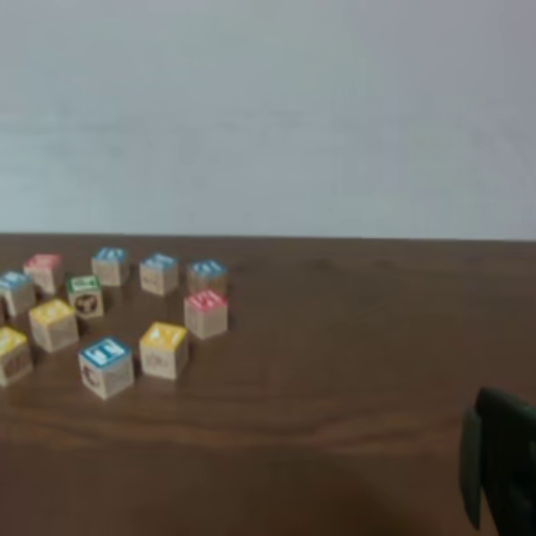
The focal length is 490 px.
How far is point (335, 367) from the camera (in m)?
0.398
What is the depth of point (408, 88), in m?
0.555
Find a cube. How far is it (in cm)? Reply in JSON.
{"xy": [104, 358], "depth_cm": 36.1}
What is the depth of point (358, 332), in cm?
44.2
